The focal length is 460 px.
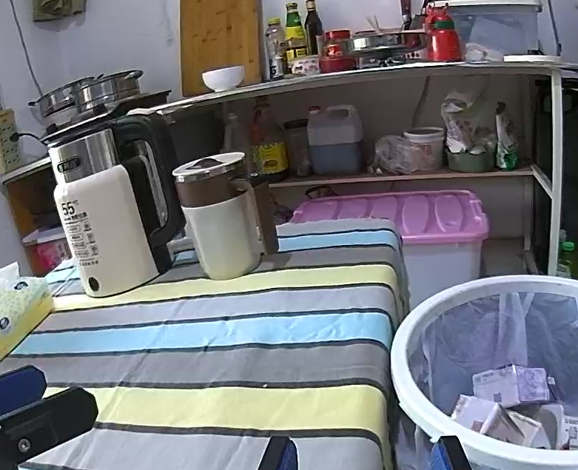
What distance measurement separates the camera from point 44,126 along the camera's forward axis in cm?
160.8

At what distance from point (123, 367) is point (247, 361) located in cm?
13.0

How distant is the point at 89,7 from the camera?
5.348ft

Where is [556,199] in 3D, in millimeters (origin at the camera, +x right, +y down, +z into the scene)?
(633, -114, 967)

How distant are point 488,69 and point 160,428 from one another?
1045mm

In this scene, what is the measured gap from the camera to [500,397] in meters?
0.347

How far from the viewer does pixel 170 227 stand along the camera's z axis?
573 mm

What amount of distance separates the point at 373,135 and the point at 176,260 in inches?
39.68

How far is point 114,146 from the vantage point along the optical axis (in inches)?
21.70

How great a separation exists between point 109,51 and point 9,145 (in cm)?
53.7

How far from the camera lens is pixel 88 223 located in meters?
0.549

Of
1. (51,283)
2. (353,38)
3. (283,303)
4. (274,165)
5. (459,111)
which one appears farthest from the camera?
(274,165)

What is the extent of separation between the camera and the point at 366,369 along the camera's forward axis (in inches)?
12.95

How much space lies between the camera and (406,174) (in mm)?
1319

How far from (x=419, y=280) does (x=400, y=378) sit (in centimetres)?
81.7

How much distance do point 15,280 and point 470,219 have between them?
998 millimetres

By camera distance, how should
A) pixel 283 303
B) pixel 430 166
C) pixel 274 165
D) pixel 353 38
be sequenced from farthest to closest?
pixel 274 165
pixel 430 166
pixel 353 38
pixel 283 303

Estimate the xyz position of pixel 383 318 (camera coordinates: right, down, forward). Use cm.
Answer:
(8.5, 7.5, 39.8)

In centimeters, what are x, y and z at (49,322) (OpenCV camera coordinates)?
(-32.6, 9.9, 54.8)

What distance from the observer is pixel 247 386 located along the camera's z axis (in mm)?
337

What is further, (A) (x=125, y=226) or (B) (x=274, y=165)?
(B) (x=274, y=165)

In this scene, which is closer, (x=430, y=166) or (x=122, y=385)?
(x=122, y=385)

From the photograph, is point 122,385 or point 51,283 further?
point 51,283
